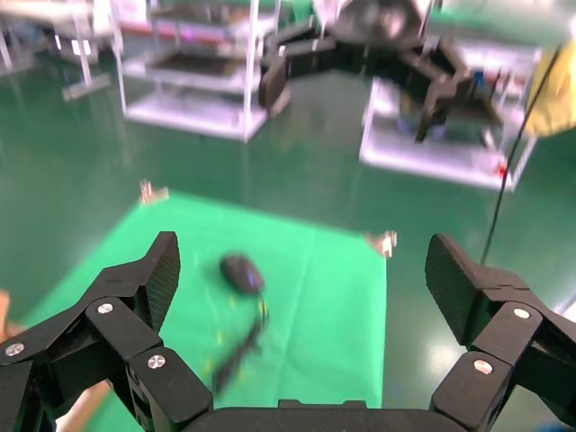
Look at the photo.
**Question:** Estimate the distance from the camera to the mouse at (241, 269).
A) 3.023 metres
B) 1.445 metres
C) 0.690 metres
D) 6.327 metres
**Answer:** C

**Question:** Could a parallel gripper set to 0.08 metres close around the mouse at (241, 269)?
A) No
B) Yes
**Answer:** B

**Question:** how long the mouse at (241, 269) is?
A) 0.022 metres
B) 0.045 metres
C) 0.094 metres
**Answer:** C

